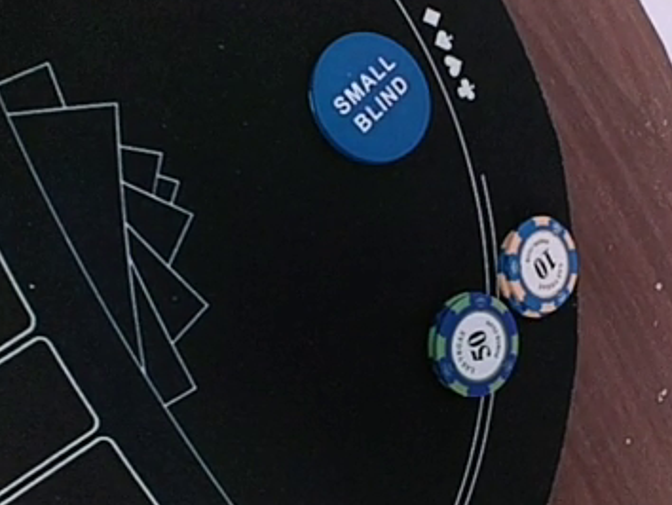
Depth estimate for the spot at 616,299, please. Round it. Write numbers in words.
twenty-nine centimetres
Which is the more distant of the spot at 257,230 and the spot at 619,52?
the spot at 619,52
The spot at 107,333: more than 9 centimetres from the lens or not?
yes
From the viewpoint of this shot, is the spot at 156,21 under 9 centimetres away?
no
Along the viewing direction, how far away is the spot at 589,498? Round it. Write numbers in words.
twenty-eight centimetres
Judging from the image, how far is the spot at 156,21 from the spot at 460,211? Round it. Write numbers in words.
thirteen centimetres
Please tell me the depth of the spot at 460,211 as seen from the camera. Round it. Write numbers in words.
twenty-five centimetres
